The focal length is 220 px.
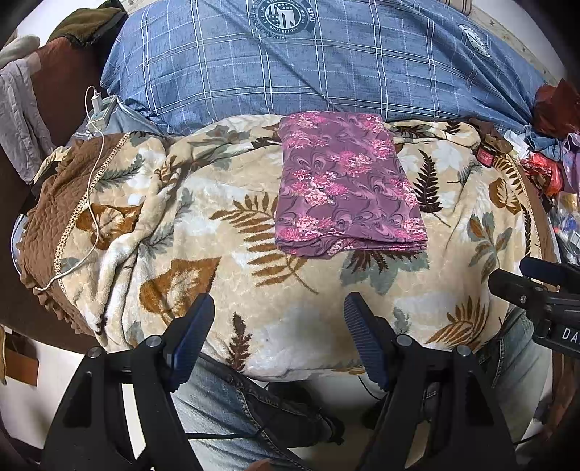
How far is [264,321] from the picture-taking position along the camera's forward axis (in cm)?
23.9

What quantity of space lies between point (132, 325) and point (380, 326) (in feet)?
1.020

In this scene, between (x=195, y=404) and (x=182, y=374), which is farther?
(x=195, y=404)

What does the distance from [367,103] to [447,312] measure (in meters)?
0.489

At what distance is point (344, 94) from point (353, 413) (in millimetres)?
855

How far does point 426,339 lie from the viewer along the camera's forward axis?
20.5cm

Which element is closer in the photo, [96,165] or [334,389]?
[96,165]

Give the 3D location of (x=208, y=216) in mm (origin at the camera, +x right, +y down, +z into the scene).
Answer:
(-102, -31, 308)

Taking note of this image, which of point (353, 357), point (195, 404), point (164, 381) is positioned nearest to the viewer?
point (164, 381)

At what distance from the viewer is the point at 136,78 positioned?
0.399m

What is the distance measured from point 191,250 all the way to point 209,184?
11.1cm

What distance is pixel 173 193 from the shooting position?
33.2 centimetres

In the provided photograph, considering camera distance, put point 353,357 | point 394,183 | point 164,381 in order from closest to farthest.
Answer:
point 164,381 < point 353,357 < point 394,183

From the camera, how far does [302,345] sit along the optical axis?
0.724 feet

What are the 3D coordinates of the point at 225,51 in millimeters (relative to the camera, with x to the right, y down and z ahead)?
(-134, -457, 394)

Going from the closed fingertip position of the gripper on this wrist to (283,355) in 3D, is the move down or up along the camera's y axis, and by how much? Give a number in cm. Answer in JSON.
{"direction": "down", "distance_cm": 9.6}

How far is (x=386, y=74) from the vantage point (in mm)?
390

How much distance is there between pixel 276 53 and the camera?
395 mm

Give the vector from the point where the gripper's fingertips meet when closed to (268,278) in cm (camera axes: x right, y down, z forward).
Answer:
(-1.4, 1.3, 12.9)

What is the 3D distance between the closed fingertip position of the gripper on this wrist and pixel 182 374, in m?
0.076

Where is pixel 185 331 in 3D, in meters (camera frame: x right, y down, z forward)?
(-0.038, 0.038, 0.078)

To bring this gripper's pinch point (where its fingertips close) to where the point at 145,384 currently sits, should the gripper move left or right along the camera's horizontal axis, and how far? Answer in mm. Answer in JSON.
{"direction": "left", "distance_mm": 42}

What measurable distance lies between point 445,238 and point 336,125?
26.5cm

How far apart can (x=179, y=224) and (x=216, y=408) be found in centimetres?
24.7

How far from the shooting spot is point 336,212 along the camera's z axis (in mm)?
275

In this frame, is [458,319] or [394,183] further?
[394,183]

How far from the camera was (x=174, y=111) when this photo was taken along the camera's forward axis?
1.556ft
